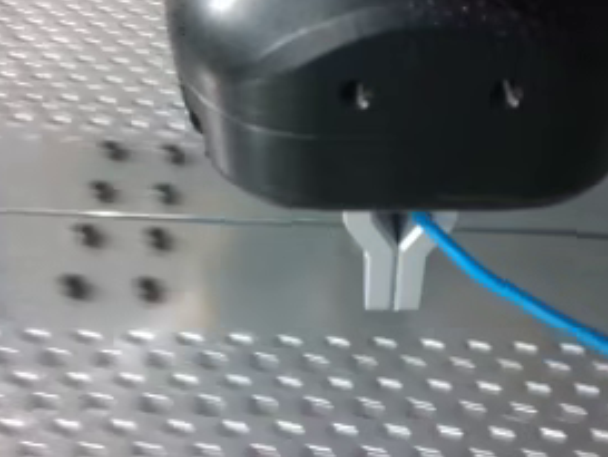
distance from camera to the surface at (410, 449)?
Answer: About 24.6 cm.
What's the range from the camera to the surface at (56, 112)?
Answer: About 37.9 cm.
The surface at (45, 266) — depth?
Answer: About 30.2 cm.
Identify whichever of the surface at (125, 76) and the surface at (379, 355) lies farther from the camera.
Answer: The surface at (125, 76).
